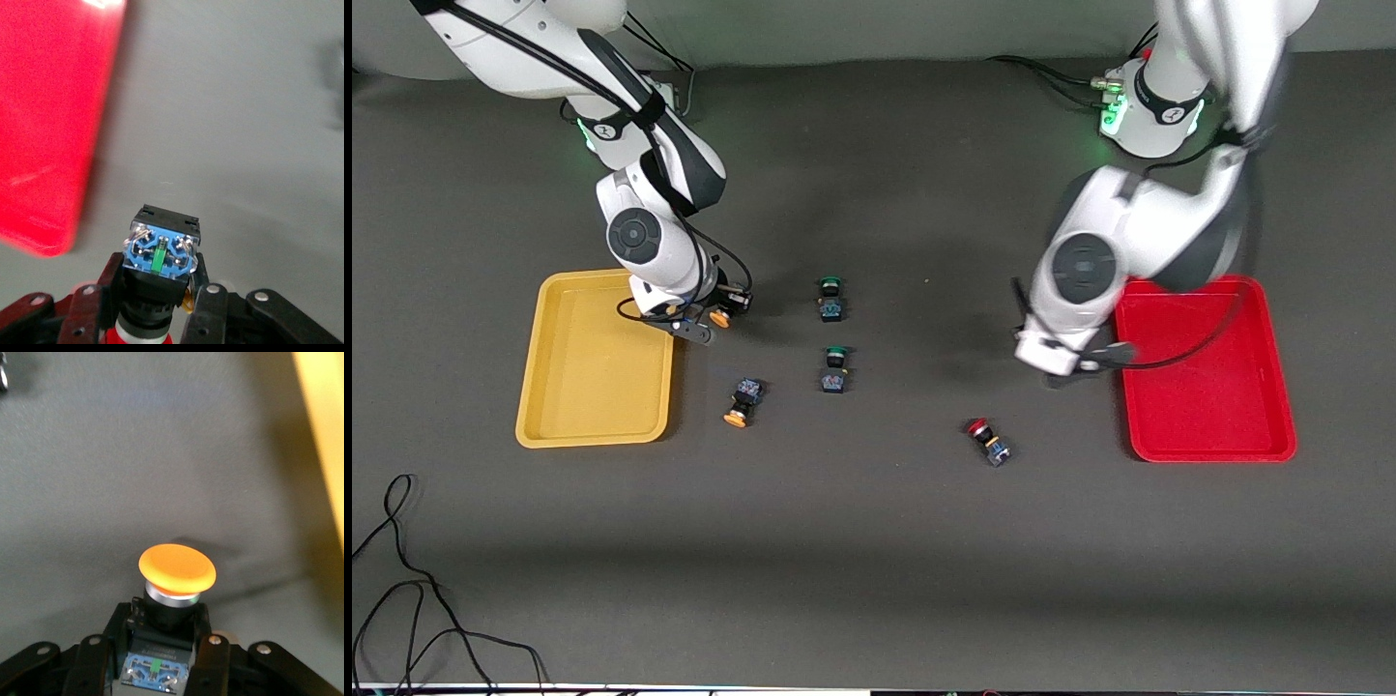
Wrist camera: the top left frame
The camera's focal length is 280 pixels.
Input: What distance is the red-capped button at pixel 158,275 from the camera at?
[A] 13.1 centimeters
[B] 6.7 centimeters
Output: [A]
Input: How far does the point at 76,143 lie from the point of view of this shot?
[A] 54.7 centimeters
[B] 95.4 centimeters
[C] 31.3 centimeters
Output: [C]
Input: The point at 111,240 — depth?
[A] 34.3 centimeters
[B] 22.5 centimeters
Output: [A]
Input: Which is further into the scene, the point at 340,263 or the point at 75,219?
[A] the point at 75,219
[B] the point at 340,263
Output: [A]
Input: Give an estimate of the distance between the point at 212,207 and the red-capped button at pixel 158,275.
[A] 12.0 centimeters
[B] 8.2 centimeters
[C] 17.7 centimeters
Output: [C]
Input: Any idea how far the point at 76,143 is from the point at 120,126?
[A] 3.7 centimeters
[B] 2.4 centimeters
[C] 8.8 centimeters
[D] 5.7 centimeters
Output: [D]
Input: Determine whether the point at 120,126 is located at a distance greater than 60 centimeters from the camera.
[A] No
[B] Yes
Output: [A]
